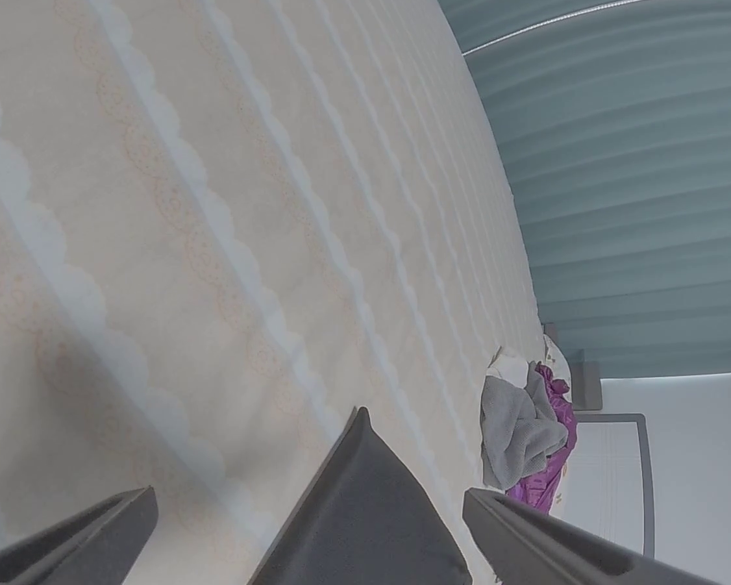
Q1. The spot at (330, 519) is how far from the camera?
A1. I'd estimate 16.6 cm.

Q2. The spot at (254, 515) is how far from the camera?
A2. I'd estimate 13.9 cm.

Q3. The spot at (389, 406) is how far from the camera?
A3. I'd estimate 25.7 cm.

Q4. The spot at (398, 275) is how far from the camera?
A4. I'd estimate 29.9 cm.

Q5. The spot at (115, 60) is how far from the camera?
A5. I'd estimate 11.5 cm.

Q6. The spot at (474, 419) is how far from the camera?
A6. I'd estimate 43.9 cm.

